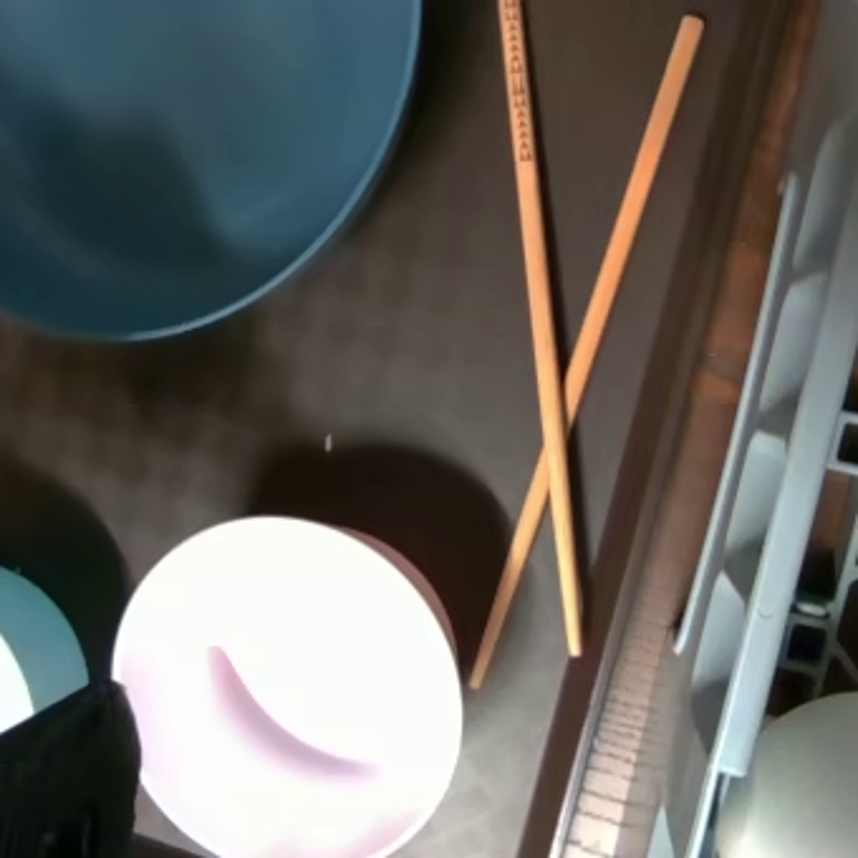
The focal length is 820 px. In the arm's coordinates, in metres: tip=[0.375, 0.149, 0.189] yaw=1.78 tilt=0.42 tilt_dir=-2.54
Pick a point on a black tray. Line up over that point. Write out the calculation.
Black tray: pixel (54, 452)
Spot straight below the gripper: (592, 526)
Offset right in the image ≈ -0.212 m
Offset up in the image ≈ 0.023 m
Image right, in the arm's axes = (cos(yaw), sin(yaw)) = (cos(1.78), sin(1.78)) = (-0.208, 0.978)
Image up, in the arm's axes = (-sin(yaw), cos(yaw)) = (-0.978, -0.208)
Move = offset right × image right + offset up × image up = -0.212 × (-0.208, 0.978) + 0.023 × (-0.978, -0.208) = (0.022, -0.212) m
Goal = tip + move = (0.375, 0.149) + (0.022, -0.212) = (0.397, -0.063) m
Length of the move = √(0.022² + (-0.212)²) = 0.213 m
Already lined up (within 0.02 m)? 0.213 ≥ 0.02, so no
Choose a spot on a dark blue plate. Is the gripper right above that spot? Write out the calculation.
Dark blue plate: pixel (127, 150)
Spot straight below the gripper: (592, 526)
Offset right in the image ≈ -0.175 m
Offset up in the image ≈ 0.137 m
Image right, in the arm's axes = (cos(yaw), sin(yaw)) = (cos(1.78), sin(1.78)) = (-0.208, 0.978)
Image up, in the arm's axes = (-sin(yaw), cos(yaw)) = (-0.978, -0.208)
Move = offset right × image right + offset up × image up = -0.175 × (-0.208, 0.978) + 0.137 × (-0.978, -0.208) = (-0.098, -0.200) m
Goal = tip + move = (0.375, 0.149) + (-0.098, -0.200) = (0.277, -0.051) m
Length of the move = √((-0.098)² + (-0.200)²) = 0.223 m
Lined up (within 0.02 m)? 0.223 ≥ 0.02, so no
